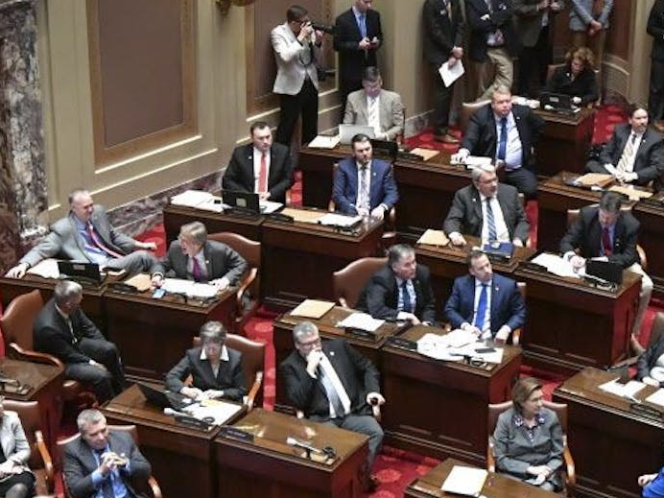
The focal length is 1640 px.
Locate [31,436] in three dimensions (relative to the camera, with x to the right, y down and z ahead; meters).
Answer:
(-1.73, 1.08, 9.62)

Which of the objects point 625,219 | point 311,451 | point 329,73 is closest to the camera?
point 311,451

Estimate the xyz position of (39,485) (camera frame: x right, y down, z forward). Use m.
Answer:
(-1.64, 1.33, 9.42)

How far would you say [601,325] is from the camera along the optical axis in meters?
11.2

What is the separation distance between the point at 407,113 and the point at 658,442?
6.90 meters

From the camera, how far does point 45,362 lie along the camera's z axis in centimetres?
1067

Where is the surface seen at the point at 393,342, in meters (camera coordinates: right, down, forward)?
(0.40, 0.59, 10.48)

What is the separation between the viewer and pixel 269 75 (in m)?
14.9

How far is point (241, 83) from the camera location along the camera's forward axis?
1461 cm

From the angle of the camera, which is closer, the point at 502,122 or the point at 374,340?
the point at 374,340

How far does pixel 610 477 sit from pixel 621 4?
8177 millimetres

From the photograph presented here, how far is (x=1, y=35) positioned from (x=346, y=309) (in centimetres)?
357

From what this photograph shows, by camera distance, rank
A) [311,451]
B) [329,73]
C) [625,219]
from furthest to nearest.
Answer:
[329,73] → [625,219] → [311,451]

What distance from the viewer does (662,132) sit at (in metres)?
13.8

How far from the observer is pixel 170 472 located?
974 cm

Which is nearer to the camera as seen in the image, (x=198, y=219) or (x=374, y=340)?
(x=374, y=340)

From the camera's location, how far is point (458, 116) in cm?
1637

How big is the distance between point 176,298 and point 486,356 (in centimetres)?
222

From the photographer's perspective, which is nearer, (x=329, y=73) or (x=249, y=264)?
(x=249, y=264)

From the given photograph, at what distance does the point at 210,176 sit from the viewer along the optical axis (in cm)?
1466

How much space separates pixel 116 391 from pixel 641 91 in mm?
7670

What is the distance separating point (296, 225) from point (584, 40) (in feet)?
19.2

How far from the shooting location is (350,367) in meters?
10.2
